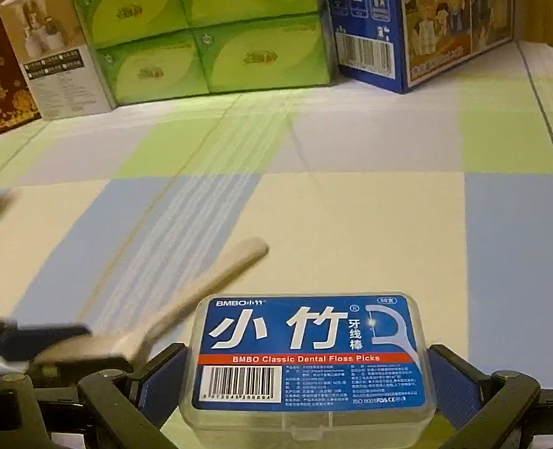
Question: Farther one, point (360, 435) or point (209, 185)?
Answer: Looking at point (360, 435) and point (209, 185), the one further back is point (209, 185).

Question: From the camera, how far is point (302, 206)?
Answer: In camera coordinates, point (302, 206) has a depth of 28.5cm.

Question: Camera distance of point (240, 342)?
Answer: Point (240, 342) lies at roughly 12.8cm from the camera.

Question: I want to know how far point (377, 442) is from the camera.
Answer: The range from the camera to point (377, 442) is 11.6cm.

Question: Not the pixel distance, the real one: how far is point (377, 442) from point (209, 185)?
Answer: As the crow flies, point (377, 442) to point (209, 185) is 24.4cm.

